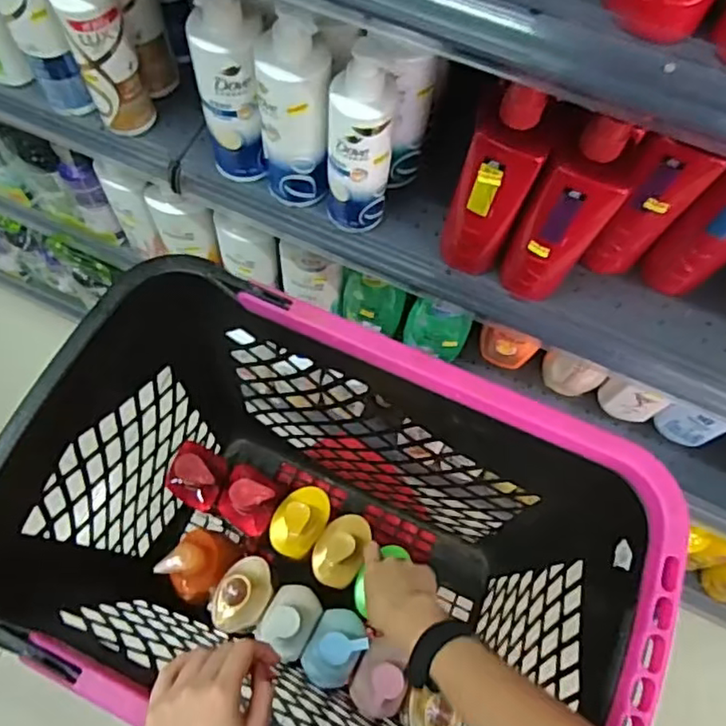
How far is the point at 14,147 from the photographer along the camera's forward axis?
965 mm

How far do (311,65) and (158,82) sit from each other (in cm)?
28.3

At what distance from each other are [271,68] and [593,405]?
0.72 m

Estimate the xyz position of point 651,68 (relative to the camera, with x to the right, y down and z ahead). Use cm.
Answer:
(18.6, -19.0, 41.9)

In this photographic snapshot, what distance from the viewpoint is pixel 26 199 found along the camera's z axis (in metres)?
1.08

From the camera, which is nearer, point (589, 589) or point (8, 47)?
point (589, 589)

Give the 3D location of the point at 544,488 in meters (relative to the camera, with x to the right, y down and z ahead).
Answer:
(0.189, 0.135, 0.653)

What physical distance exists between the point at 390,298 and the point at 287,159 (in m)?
0.31

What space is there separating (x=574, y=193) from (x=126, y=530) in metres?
0.64

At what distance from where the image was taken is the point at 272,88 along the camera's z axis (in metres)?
0.61

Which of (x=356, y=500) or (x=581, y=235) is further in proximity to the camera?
(x=356, y=500)

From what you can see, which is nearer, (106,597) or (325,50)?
(325,50)

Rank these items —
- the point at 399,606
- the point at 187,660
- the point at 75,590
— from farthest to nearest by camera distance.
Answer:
1. the point at 75,590
2. the point at 399,606
3. the point at 187,660

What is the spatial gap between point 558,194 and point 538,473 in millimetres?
276

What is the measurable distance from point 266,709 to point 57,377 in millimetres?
338

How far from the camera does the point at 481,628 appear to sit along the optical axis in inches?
33.62

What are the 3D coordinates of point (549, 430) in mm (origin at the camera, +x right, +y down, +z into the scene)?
(167, 63, 563)

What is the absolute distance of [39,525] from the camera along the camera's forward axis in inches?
22.88

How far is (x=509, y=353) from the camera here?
3.264 feet

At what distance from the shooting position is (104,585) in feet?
2.27

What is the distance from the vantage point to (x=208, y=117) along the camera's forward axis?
2.239 feet

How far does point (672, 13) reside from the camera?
39.7 cm

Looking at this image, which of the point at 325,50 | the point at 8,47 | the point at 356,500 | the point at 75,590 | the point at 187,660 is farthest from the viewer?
the point at 356,500
